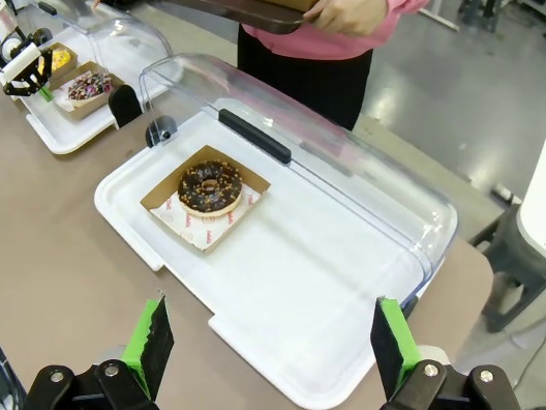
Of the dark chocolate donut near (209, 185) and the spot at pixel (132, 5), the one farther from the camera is the spot at pixel (132, 5).
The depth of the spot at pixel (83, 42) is 0.810 metres.
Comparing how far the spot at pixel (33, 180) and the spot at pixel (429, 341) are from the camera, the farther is the spot at pixel (33, 180).
